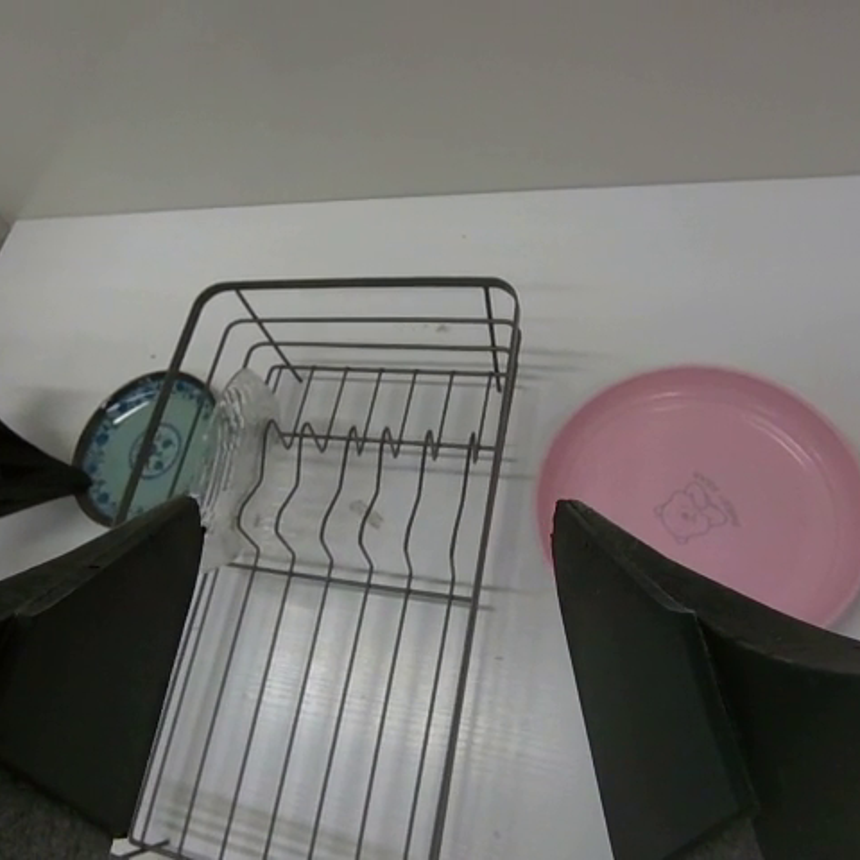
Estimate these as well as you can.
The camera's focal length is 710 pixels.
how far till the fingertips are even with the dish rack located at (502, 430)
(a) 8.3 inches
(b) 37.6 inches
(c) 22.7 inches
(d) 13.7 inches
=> a
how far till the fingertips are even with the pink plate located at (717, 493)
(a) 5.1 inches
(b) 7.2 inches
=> b
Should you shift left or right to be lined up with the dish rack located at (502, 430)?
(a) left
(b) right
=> b
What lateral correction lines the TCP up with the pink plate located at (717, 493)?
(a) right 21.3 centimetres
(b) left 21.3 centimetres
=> a
